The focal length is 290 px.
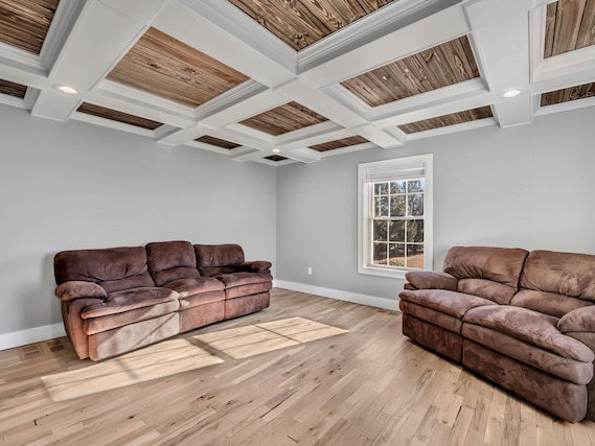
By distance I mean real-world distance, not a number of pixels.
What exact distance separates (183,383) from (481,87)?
3597 mm

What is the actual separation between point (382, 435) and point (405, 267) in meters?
2.82

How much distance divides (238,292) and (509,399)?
300 cm

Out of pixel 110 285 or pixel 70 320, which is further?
pixel 110 285

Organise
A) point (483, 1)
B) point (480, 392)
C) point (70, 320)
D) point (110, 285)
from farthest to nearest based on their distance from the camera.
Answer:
1. point (110, 285)
2. point (70, 320)
3. point (480, 392)
4. point (483, 1)

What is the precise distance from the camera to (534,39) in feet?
6.21

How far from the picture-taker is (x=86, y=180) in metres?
3.57

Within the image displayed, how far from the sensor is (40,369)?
2.62 m

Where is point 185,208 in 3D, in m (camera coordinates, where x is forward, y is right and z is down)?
(4.53, -1.73, -0.23)

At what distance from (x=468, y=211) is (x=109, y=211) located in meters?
4.58

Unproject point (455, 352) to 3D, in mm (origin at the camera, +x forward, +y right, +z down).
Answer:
(2638, 1445, 1185)

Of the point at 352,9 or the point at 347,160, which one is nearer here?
the point at 352,9

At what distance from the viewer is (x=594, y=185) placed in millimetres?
2898

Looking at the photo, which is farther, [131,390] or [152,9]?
[131,390]

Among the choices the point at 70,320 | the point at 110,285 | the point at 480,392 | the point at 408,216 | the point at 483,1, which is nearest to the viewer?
the point at 483,1

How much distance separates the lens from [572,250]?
118 inches

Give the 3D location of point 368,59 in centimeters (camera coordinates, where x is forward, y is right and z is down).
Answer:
(206, 51, -116)

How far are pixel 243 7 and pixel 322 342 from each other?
9.93ft

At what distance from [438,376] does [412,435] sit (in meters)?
0.85

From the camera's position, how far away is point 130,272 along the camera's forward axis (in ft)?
11.8

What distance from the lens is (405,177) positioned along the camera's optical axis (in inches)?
169

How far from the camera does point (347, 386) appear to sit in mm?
2302

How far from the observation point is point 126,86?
9.05 feet
